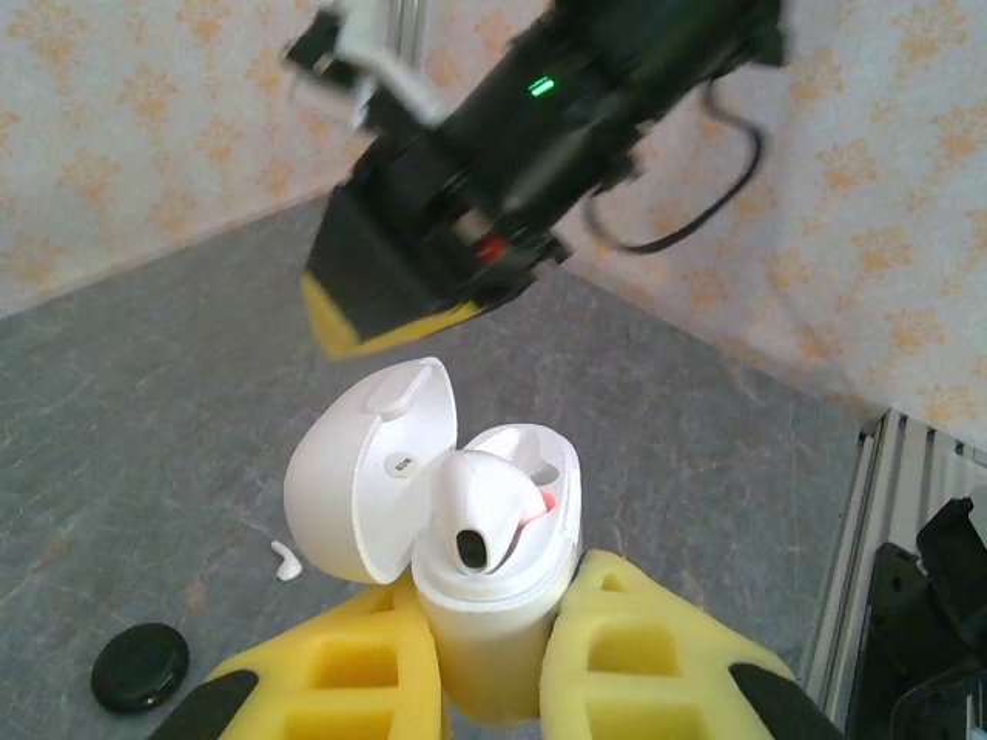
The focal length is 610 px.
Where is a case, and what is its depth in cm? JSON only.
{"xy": [491, 609], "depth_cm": 7.1}
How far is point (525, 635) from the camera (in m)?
0.074
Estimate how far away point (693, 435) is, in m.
0.594
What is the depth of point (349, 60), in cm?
22.9
